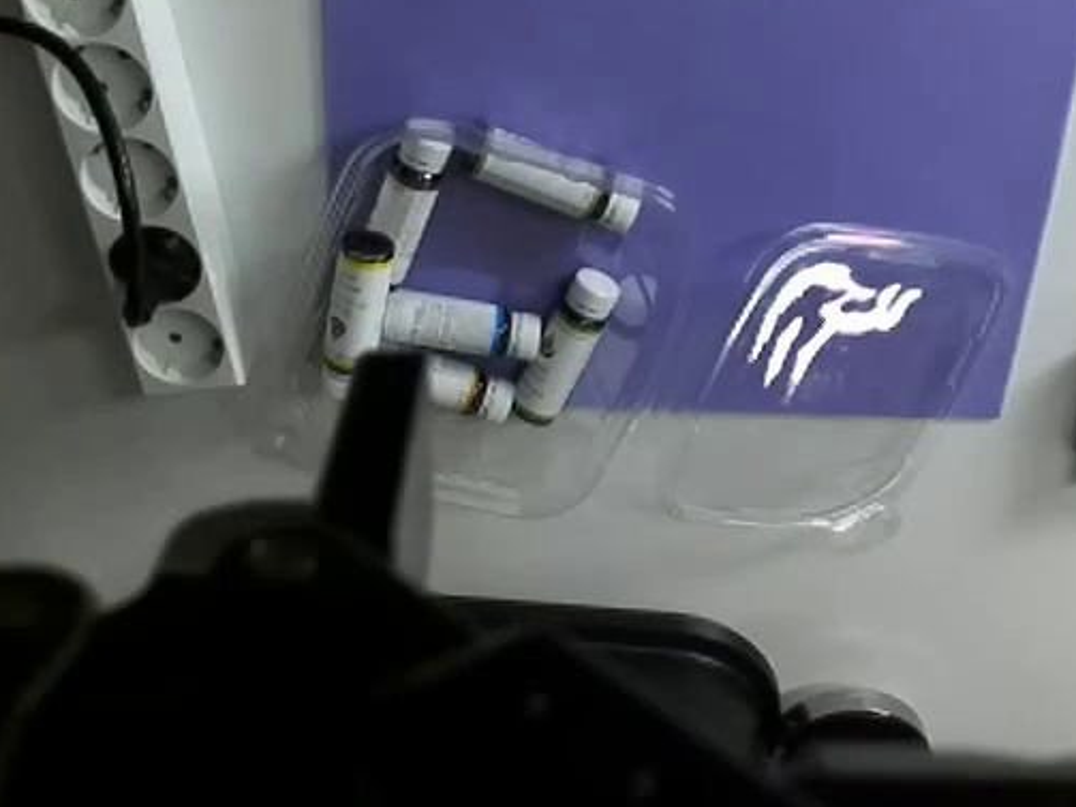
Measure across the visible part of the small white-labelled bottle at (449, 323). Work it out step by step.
True size ≈ 7.3 cm
Edges: (383, 315), (542, 335)
Size in the image = √((542 - 383)² + (335 - 315)²) = 160 px
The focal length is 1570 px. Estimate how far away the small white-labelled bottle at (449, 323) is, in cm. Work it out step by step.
Distance = focal length × true size / size in the image = 1570 × 7.3 / 160 = 71.6 cm
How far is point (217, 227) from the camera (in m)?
0.70
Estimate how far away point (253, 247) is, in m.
0.72
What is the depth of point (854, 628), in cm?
84.6
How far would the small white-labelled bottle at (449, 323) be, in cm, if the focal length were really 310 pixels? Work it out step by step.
Distance = focal length × true size / size in the image = 310 × 7.3 / 160 = 14.1 cm
